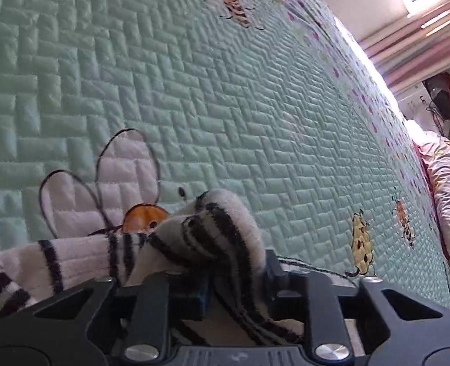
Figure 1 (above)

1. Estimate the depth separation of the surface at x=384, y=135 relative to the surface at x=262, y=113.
The gap is 52.6 cm.
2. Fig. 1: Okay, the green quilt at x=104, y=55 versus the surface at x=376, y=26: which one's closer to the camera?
It looks like the green quilt at x=104, y=55 is nearer.
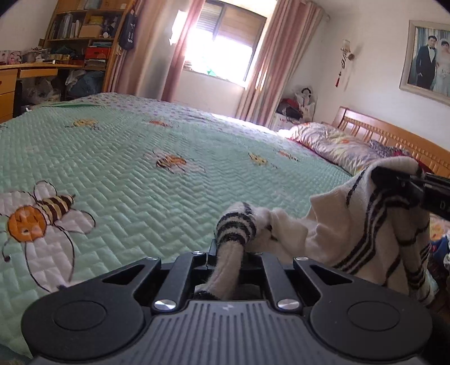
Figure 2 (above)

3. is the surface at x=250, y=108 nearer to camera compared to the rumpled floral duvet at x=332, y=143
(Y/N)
N
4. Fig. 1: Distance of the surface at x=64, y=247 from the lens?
14.4 cm, roughly.
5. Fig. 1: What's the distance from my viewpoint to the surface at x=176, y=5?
Roughly 32.3 cm.
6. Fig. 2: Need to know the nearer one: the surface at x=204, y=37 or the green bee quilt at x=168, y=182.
The green bee quilt at x=168, y=182 is closest.
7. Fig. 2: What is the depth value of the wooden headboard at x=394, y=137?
Close to 127.3 cm.
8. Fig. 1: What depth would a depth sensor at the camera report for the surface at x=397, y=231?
59.7 cm from the camera.
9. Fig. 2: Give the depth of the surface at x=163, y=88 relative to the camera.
211.0 cm or so.
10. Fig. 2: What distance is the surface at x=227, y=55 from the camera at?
Depth: 261.3 cm.
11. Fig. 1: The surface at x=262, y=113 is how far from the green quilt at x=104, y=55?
Straight line: 19.2 cm.
